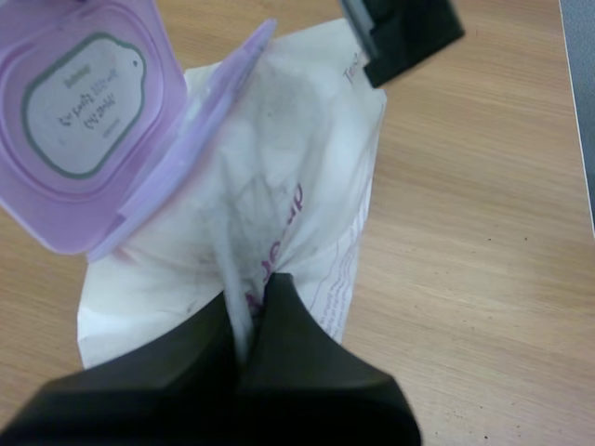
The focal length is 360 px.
Which of point x=85, y=78 or point x=578, y=234 is the shorter distance from the camera?
A: point x=85, y=78
B: point x=578, y=234
A
Point x=144, y=308: more than 20 cm from the lens or not?
A: Yes
B: No
B
Point x=521, y=165 to point x=85, y=78, how far?
A: 16.5 cm
B: 27.2 cm
B
Report the point-to-point distance between point x=144, y=308 and point x=205, y=323.
A: 22.4 cm
B: 11.6 cm
C: 3.1 cm
D: 6.0 cm
D
Does point x=83, y=132 fall at a range of less than 6.8 cm from the camera?
A: No
B: Yes
A
Which one is more in the foreground, point x=82, y=268 or point x=205, y=323?
A: point x=205, y=323
B: point x=82, y=268
A
How far does point x=521, y=165 lie from the point of view of this shot?
A: 46.9 cm
B: 8.1 cm
C: 26.1 cm
D: 14.6 cm
C
What is the direct line distance between point x=578, y=234 and point x=82, y=268?
A: 17.8 cm
B: 52.7 cm
C: 30.6 cm
D: 90.6 cm
C
